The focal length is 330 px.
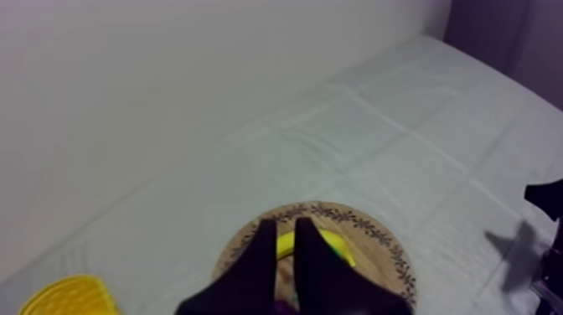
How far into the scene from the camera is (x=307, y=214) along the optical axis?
1.894 feet

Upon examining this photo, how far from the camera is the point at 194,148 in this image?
0.694m

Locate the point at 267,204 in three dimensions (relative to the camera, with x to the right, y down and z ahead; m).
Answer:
(-0.025, 0.083, 0.601)

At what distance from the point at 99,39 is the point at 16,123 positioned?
0.194 m

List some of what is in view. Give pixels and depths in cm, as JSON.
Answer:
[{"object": "board", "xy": [379, 245], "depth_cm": 52.6}]

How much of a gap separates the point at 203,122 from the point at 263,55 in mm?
196

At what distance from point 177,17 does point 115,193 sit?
370mm

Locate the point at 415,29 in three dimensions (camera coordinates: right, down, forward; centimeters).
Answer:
(50.6, -49.4, 108.1)

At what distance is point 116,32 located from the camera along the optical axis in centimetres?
44.2

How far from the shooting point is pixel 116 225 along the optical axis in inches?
22.60

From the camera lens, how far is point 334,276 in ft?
0.261

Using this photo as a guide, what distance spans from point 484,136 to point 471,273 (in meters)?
0.391

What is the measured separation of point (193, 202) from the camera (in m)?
0.611

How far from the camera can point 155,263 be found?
0.520m

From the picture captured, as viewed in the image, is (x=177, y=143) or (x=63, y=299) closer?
(x=63, y=299)

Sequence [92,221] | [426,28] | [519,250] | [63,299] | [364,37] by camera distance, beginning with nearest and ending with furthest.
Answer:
[63,299] → [519,250] → [92,221] → [364,37] → [426,28]

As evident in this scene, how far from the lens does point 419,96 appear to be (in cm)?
82.0

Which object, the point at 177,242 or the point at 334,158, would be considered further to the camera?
the point at 334,158
